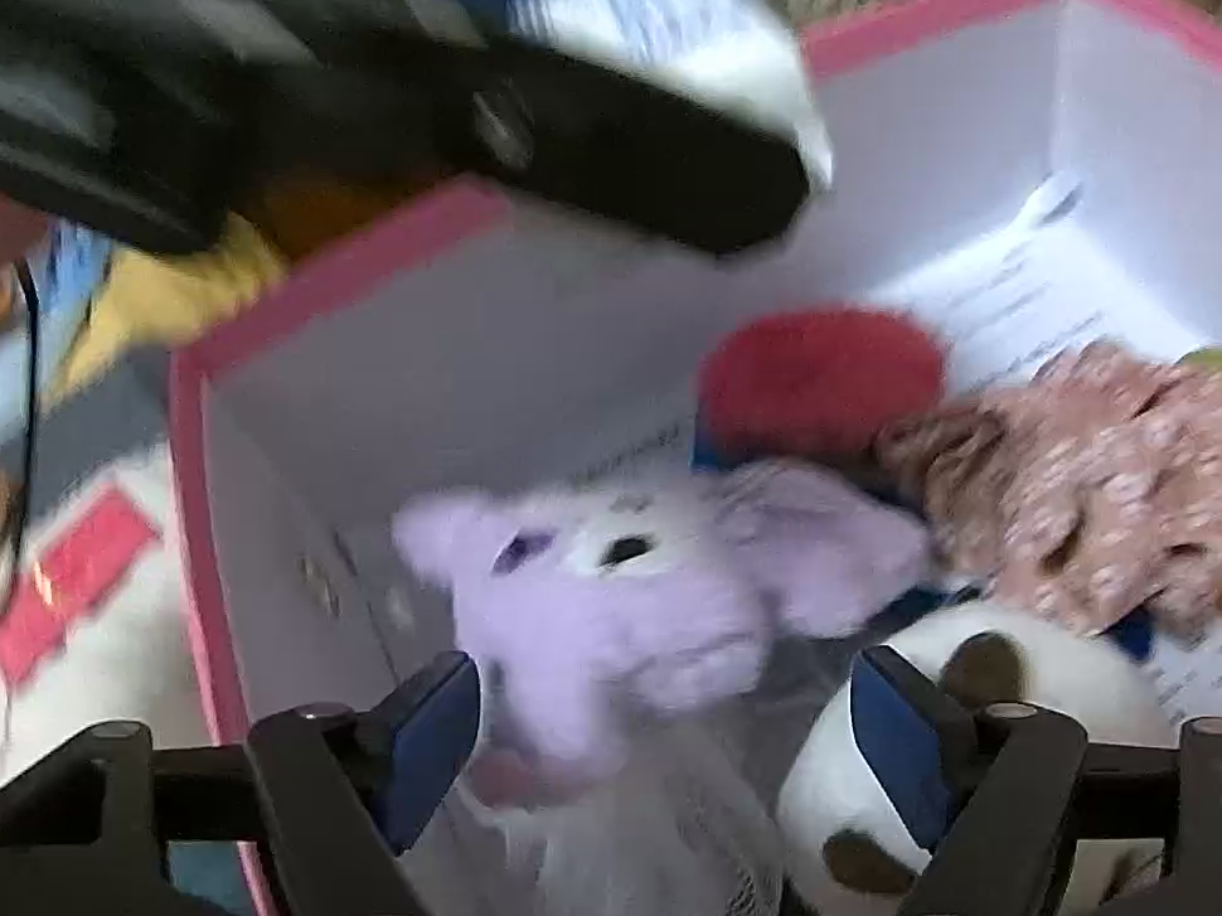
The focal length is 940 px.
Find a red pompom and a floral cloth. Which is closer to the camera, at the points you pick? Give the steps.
Red pompom: pixel (822, 381), depth: about 23.1 cm
Floral cloth: pixel (1080, 494), depth: about 17.7 cm
Depths: 17.7 < 23.1
Closer to the camera: floral cloth
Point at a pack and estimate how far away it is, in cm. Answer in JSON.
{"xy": [677, 28], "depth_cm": 12.8}
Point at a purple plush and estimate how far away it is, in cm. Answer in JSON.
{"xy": [601, 595], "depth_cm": 14.4}
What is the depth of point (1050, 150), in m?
0.303
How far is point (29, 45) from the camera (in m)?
0.058
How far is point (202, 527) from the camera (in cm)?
17.2
